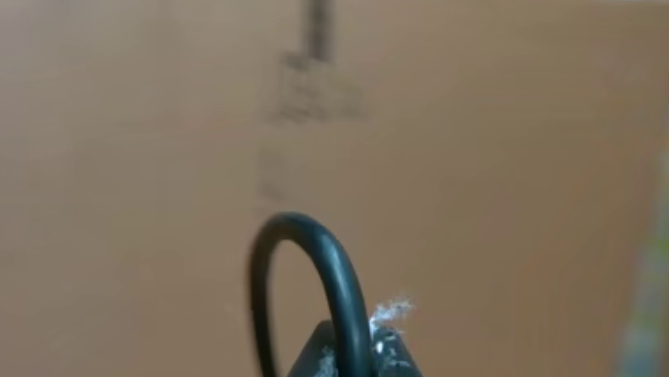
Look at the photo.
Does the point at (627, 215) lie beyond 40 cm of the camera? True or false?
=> true
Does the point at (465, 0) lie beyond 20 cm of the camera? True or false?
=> true
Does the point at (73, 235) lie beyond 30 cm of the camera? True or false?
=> true
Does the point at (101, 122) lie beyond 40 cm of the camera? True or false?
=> true
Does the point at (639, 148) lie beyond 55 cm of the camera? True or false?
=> true
